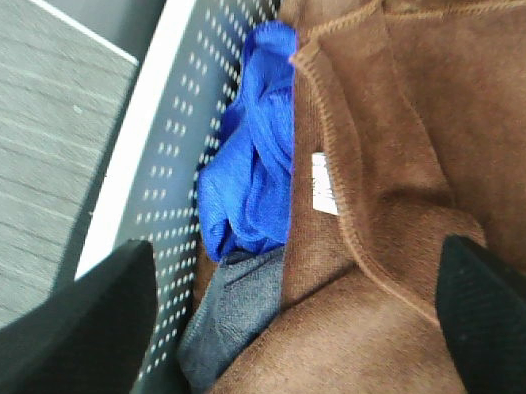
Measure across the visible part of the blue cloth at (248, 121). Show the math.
Physical span ≈ 12.5 cm
Endpoints: (241, 249), (254, 28)
Span in pixels = √((254 - 241)² + (249 - 28)²) = 221 px
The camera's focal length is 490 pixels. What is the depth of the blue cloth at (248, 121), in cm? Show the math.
Depth = focal length × physical span / span in pixels = 490 × 12.5 / 221 = 27.7 cm
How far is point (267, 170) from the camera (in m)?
0.270
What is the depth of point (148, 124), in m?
0.194
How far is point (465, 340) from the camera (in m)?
0.105
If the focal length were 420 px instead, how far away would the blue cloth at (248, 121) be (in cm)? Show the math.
Depth = focal length × physical span / span in pixels = 420 × 12.5 / 221 = 23.8 cm
